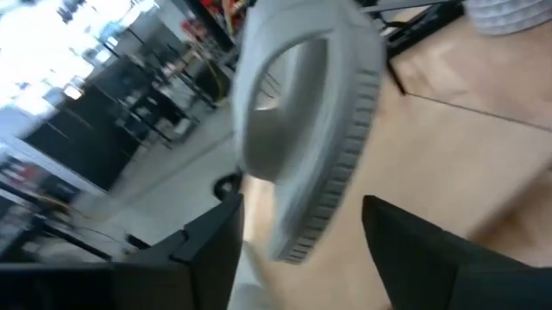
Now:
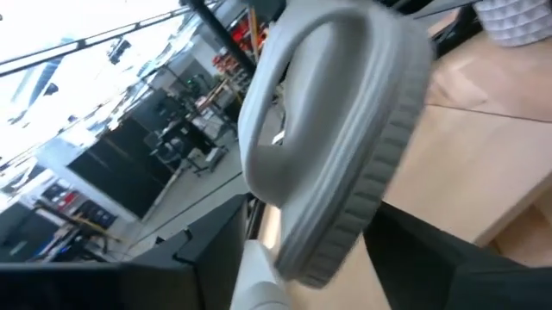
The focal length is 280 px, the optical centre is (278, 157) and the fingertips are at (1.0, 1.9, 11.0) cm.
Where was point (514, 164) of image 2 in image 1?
[493, 165]
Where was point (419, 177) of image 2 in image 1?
[399, 171]
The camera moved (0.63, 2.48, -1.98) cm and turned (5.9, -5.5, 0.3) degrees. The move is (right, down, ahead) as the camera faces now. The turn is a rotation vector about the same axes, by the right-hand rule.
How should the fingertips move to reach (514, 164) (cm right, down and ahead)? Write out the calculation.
Same point in image 1: (493, 165)
Lens distortion: small
With the camera's turn undone = (493, 165) rotated by (-5.9, 5.5, -0.3) degrees = (542, 195)
Disparity in y = 195 - 164 = 31 px
Pixels from centre = 195 - 157 = 38 px
Depth = (focal length × move down - pixels from centre × move ahead) / disparity = (280 × 2.48 - 38 × (-1.98)) / 31 = (694.4 - (-75.24)) / 31 = 769.64 / 31 = 24.8 cm
Right of the camera ≈ 21.2 cm
Down from the camera ≈ 0.6 cm
Offset = (right, down, depth) - fingertips = (21.2, 0.6, 24.8) - (1.0, 1.9, 11.0) = (20.2, -1.3, 13.8) cm
Between the fingers? no
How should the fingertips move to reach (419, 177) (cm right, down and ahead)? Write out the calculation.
Same point in image 1: (399, 171)
Lens distortion: small
With the camera's turn undone = (399, 171) rotated by (-5.9, 5.5, -0.3) degrees = (434, 201)
Disparity in y = 201 - 177 = 24 px
Pixels from centre = 201 - 157 = 44 px
Depth = (focal length × move down - pixels from centre × move ahead) / disparity = (280 × 2.48 - 44 × (-1.98)) / 24 = (694.4 - (-87.12)) / 24 = 781.52 / 24 = 32.6 cm
Right of the camera ≈ 16.6 cm
Down from the camera ≈ 2.4 cm
Offset = (right, down, depth) - fingertips = (16.6, 2.4, 32.6) - (1.0, 1.9, 11.0) = (15.6, 0.5, 21.6) cm
Between the fingers? no
